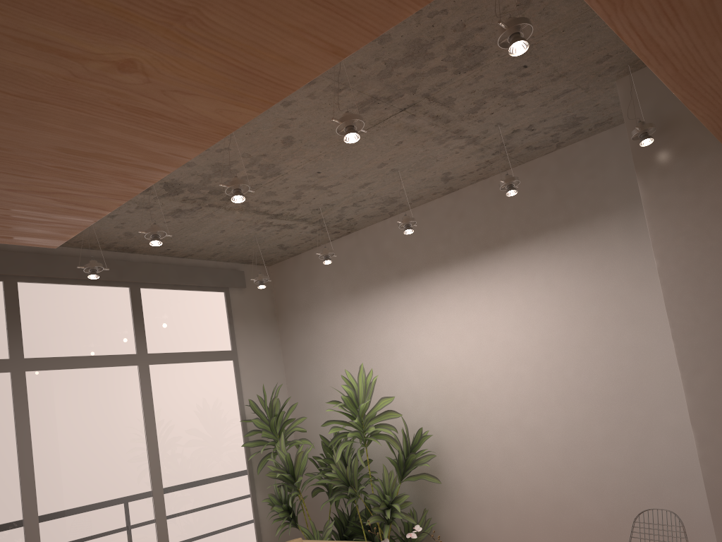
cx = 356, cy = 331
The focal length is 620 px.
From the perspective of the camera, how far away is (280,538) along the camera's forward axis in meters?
6.14

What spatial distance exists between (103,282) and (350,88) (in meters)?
3.02

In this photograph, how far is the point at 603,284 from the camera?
442 cm

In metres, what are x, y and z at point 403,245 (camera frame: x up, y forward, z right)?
(0.76, 5.56, 0.42)

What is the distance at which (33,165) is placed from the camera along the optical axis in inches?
74.9

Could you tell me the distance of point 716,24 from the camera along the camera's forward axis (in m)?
2.04

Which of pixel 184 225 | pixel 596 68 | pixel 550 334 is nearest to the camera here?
pixel 596 68

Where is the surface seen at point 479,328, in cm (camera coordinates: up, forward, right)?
(2, 507, 100)

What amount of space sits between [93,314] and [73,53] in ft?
13.4

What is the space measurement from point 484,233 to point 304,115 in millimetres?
2073

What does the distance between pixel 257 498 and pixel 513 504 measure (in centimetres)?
248

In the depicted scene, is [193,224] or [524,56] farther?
[193,224]

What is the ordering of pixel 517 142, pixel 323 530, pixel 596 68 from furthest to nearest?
1. pixel 323 530
2. pixel 517 142
3. pixel 596 68

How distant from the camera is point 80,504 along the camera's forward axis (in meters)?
4.77

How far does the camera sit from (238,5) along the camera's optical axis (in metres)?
1.33

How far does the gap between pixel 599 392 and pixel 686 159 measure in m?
1.72

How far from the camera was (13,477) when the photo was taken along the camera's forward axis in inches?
176

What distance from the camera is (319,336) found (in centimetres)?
627

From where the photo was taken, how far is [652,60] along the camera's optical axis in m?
2.21

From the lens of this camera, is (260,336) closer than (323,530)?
No

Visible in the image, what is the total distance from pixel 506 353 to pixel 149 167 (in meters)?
3.50

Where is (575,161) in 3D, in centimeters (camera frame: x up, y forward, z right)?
(124, 454, 160)

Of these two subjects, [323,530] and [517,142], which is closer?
[517,142]
